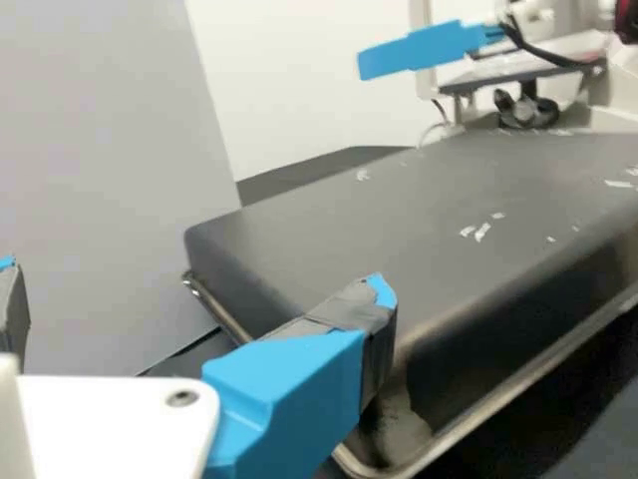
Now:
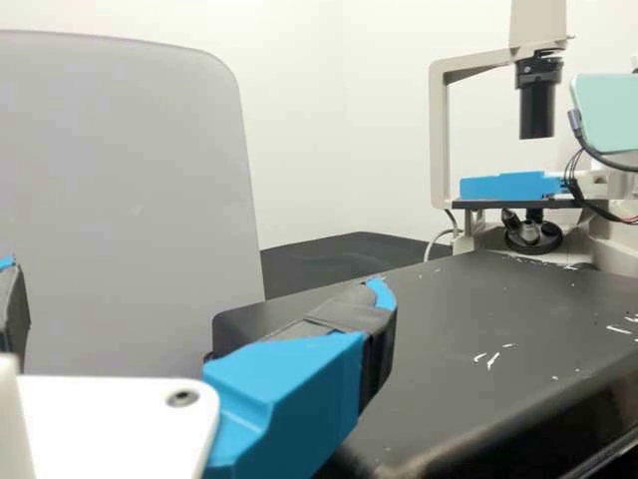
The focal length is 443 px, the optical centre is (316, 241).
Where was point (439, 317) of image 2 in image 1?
[423, 200]
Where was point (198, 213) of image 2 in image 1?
[149, 120]
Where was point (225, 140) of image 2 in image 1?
[165, 30]
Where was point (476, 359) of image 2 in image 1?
[463, 233]
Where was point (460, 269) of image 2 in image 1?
[446, 151]
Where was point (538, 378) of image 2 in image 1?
[531, 242]
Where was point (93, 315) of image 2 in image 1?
[53, 244]
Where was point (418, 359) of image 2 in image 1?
[401, 242]
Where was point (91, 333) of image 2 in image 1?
[56, 263]
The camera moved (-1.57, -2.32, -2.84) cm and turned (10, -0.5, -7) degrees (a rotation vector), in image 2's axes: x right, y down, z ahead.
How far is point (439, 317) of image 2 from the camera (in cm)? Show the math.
In image 1: (423, 200)
Lens distortion: small
With the camera's turn undone = (423, 200) rotated by (-10, 0.5, 7) degrees = (427, 291)
Shift in y = 291 - 317 = -26 px
Pixels from centre = 291 - 241 = 50 px
Depth = (focal length * move down - pixels from centre * move ahead) / shift = (443 * (-2.32) - 50 * (-2.84)) / (-26) = (-1027.76 - (-142)) / (-26) = -885.76 / (-26) = 34.1 cm
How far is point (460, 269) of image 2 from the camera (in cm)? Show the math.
In image 1: (446, 151)
Lens distortion: small
With the camera's turn undone = (446, 151) rotated by (-10, 0.5, 7) degrees = (453, 246)
Shift in y = 246 - 269 = -23 px
Pixels from centre = 246 - 241 = 5 px
Depth = (focal length * move down - pixels from centre * move ahead) / shift = (443 * (-2.32) - 5 * (-2.84)) / (-23) = (-1027.76 - (-14.2)) / (-23) = -1013.56 / (-23) = 44.1 cm
